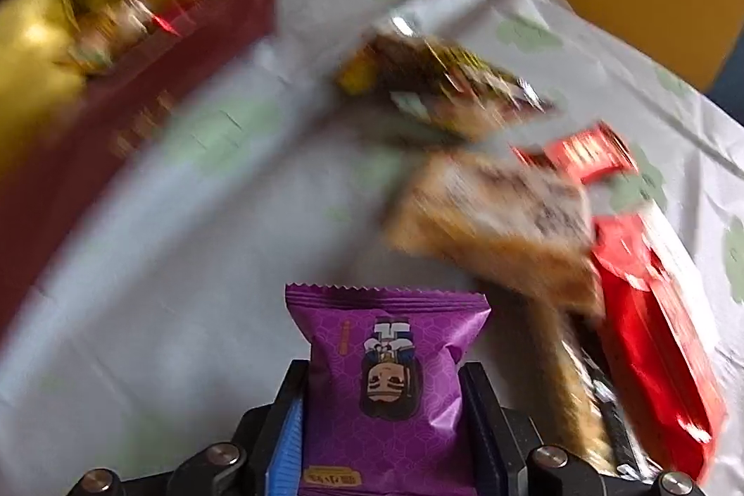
Q: Suppose someone at the camera is told the red packet at (663, 375) is rightward of the purple packet at (386, 436). Were they told the truth?
A. yes B. no
A: A
Q: When a scanner sweeps this picture from top to bottom, does it reach the purple packet at (386, 436) earlier than the glossy tan rectangular biscuit packet at (514, 222)?
A. no B. yes
A: A
Q: After applying np.flipud to the image, which would appear higher, the red packet at (663, 375) or the glossy tan rectangular biscuit packet at (514, 222)?
A. the glossy tan rectangular biscuit packet B. the red packet
A: B
Q: If the red packet at (663, 375) stays put and the purple packet at (386, 436) is nudged so they touch, which way is the purple packet at (386, 436) nudged, left or right, as the camera sees it?
A. right B. left
A: A
